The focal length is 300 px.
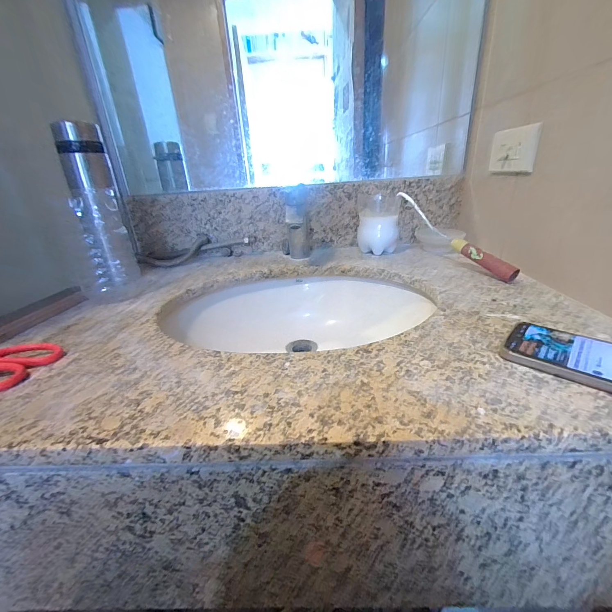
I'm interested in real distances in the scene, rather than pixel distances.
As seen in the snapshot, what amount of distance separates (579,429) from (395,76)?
1567 millimetres

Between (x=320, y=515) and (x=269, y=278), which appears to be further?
(x=269, y=278)

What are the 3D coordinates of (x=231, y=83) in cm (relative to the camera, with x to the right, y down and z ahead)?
(-51.0, -152.7, 206.2)

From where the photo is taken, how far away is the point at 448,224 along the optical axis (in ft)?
2.412

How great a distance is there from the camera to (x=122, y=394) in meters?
0.291

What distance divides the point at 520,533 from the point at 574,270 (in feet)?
1.128

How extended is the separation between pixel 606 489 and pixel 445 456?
142 millimetres

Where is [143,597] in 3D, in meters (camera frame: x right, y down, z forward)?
(-0.177, 0.319, 0.328)

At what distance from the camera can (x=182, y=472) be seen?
246 millimetres

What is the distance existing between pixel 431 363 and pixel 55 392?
0.379 m

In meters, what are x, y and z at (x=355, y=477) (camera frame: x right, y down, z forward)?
(0.040, 0.139, 0.243)

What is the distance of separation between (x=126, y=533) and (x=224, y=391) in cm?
16.1

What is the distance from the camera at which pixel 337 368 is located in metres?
0.308

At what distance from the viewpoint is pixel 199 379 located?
0.305 m

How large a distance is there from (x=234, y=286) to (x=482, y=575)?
1.795ft

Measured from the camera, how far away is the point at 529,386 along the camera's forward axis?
26.6 centimetres

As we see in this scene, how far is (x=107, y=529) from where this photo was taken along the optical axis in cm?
28.0

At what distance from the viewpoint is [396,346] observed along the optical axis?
0.338m

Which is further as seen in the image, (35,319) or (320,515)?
(35,319)

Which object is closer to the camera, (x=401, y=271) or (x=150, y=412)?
(x=150, y=412)

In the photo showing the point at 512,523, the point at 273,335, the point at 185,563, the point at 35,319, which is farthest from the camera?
the point at 273,335

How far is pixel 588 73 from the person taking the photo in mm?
377

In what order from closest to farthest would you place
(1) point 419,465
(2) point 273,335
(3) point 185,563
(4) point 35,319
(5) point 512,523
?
(1) point 419,465
(5) point 512,523
(3) point 185,563
(4) point 35,319
(2) point 273,335
